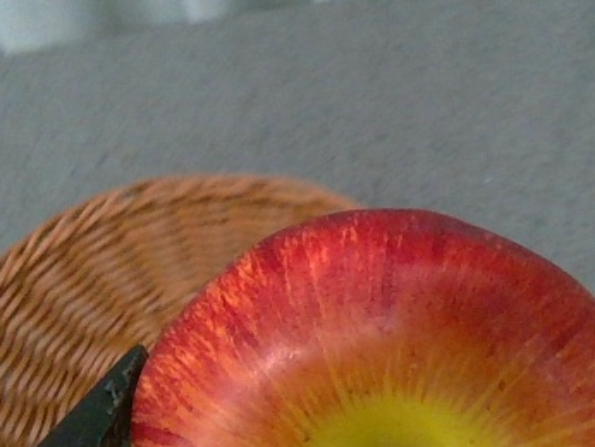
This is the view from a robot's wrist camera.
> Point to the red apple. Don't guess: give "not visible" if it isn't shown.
(x=403, y=341)
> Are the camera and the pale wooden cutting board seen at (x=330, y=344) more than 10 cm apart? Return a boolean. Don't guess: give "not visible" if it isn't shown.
not visible
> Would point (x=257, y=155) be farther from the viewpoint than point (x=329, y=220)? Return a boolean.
True
